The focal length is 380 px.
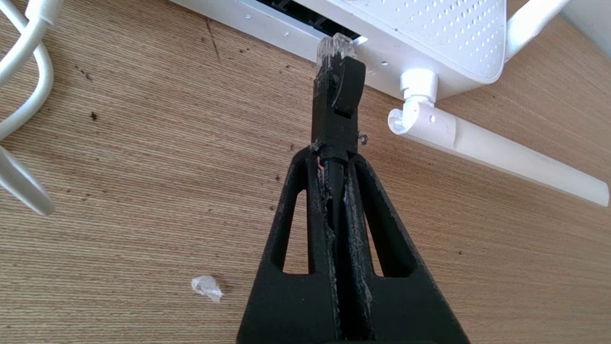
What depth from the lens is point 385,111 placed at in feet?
0.567

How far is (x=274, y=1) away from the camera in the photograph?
123 mm

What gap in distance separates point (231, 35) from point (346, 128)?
5.6 cm

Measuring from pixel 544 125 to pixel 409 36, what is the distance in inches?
6.94

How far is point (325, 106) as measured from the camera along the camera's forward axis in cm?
11.3

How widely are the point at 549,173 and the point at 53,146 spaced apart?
208mm

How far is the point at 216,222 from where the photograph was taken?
0.123 meters

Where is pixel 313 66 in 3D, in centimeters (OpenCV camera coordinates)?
(0.3, -4.2, 15.2)

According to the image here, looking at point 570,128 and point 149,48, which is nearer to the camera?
point 149,48

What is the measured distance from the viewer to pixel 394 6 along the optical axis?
0.418 ft

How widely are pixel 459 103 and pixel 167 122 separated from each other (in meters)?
0.154

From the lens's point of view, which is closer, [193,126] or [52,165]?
[52,165]

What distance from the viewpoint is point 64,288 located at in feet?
0.320

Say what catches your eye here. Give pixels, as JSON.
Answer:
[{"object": "ethernet cable", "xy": [335, 112]}]

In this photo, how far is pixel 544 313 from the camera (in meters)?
0.226

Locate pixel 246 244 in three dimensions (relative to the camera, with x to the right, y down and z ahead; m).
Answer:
(-0.020, 0.024, 0.128)

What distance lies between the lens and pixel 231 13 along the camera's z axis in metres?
0.124

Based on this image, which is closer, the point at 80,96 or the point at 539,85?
the point at 80,96
